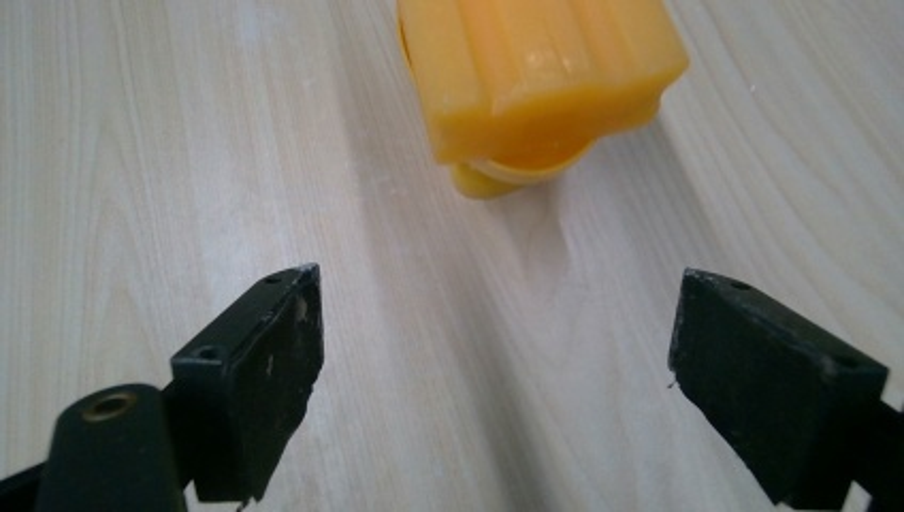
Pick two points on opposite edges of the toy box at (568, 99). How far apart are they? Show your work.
Physical span ≈ 6.6 cm
Edges: (421, 99), (659, 99)
Apparent span = 659 − 421 = 238 px
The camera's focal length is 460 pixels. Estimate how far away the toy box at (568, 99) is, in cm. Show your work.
Distance from the camera = focal length × physical span / apparent span = 460 × 6.6 / 238 = 12.8 cm
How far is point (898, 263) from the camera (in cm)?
19.0
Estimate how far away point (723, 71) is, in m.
0.22
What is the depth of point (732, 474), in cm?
16.7
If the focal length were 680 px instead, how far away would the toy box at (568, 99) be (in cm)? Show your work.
Distance from the camera = focal length × physical span / apparent span = 680 × 6.6 / 238 = 18.9 cm
